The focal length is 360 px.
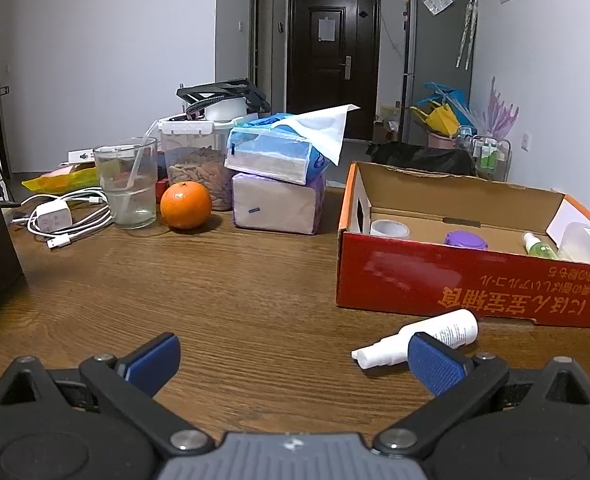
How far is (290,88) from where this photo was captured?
4464mm

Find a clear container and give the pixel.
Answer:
[586, 242]

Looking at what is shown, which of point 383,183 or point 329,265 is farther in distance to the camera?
point 383,183

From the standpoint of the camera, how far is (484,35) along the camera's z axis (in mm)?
2106

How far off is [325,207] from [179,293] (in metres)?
0.258

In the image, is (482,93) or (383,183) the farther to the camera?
(482,93)

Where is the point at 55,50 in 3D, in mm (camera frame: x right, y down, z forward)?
(-2264, -1812, 2471)

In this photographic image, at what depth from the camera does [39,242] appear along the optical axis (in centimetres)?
40.1

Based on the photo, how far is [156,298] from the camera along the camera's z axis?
30.8 cm

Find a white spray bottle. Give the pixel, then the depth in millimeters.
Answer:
(442, 328), 238 millimeters

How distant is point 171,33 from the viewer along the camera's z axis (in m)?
2.316

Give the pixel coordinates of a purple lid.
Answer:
(465, 240)

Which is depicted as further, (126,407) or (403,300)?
(403,300)

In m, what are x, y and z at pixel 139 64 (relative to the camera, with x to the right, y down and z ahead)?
(-1.254, -1.420, 2.455)

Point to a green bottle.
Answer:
(539, 245)

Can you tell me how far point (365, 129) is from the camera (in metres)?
4.520

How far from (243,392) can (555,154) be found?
64.76 inches

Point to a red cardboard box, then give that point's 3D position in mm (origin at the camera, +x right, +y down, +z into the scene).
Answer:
(488, 282), at (159, 34, 262)

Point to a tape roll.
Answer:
[389,228]

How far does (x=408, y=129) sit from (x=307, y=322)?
2.894m

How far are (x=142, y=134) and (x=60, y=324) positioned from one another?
2837mm

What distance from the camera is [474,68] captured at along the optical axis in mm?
2382

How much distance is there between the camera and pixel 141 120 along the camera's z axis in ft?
8.734
